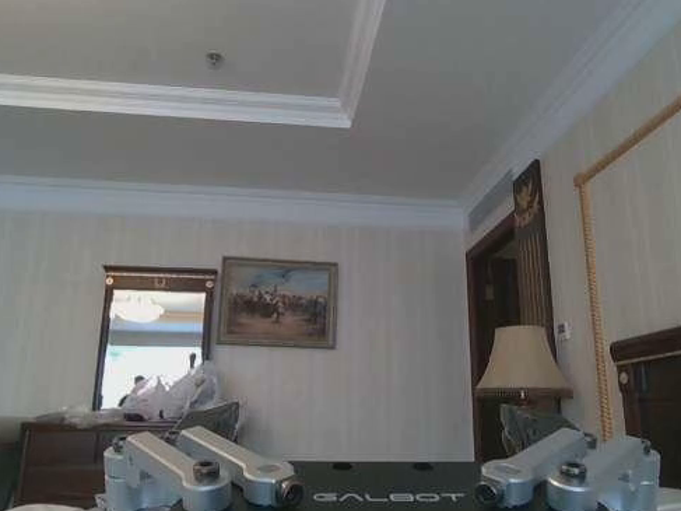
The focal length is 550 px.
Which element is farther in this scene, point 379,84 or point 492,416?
point 492,416

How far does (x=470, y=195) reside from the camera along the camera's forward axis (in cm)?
388.5

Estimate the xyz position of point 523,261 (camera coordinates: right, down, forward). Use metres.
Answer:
(1.010, 0.032, 3.013)

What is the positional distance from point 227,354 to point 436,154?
6.123 ft

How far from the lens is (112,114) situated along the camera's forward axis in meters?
2.99

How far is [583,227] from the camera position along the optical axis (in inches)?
97.08

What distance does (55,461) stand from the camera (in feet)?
9.38

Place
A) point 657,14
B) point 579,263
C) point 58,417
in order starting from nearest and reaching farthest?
point 657,14 < point 579,263 < point 58,417

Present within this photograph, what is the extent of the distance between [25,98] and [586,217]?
285.5cm

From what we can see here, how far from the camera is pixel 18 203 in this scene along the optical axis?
3.73 meters

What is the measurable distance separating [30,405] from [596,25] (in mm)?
3714

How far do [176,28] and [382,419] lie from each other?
2.58 m

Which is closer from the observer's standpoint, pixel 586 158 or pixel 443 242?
pixel 586 158

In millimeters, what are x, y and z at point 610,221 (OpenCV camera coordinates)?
(1125, -140, 2278)

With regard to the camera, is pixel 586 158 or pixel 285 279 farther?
pixel 285 279

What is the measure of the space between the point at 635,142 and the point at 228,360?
2641 millimetres

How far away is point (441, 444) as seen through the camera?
11.784 ft

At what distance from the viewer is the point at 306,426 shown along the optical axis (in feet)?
11.58

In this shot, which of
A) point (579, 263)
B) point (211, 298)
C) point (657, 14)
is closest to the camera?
point (657, 14)

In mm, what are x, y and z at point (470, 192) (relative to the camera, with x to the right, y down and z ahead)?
(913, -439, 3869)

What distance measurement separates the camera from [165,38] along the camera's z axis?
2587 mm

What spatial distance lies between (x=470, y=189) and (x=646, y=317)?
199.8 cm

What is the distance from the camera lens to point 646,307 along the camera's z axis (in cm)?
200.2
